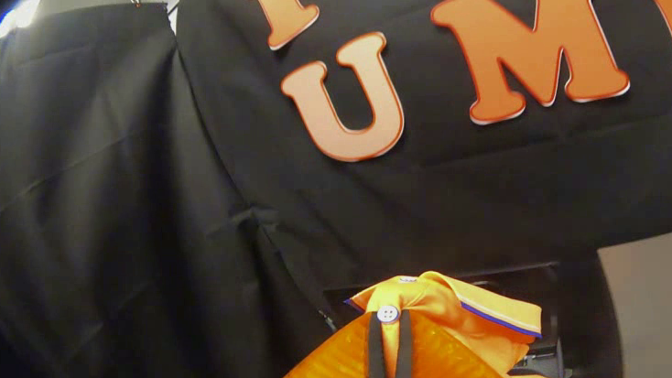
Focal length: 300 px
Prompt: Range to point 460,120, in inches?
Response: I'd say 23.5 inches.

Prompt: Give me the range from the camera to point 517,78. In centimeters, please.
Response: Point 517,78 sits about 49.3 centimeters away.

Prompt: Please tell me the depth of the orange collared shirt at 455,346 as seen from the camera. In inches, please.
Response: Close to 3.7 inches.

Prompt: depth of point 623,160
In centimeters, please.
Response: It's roughly 42.8 centimeters from the lens.

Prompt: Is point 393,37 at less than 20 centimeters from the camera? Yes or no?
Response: no

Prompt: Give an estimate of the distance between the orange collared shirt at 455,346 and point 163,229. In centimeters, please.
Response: That's roughly 80.4 centimeters.

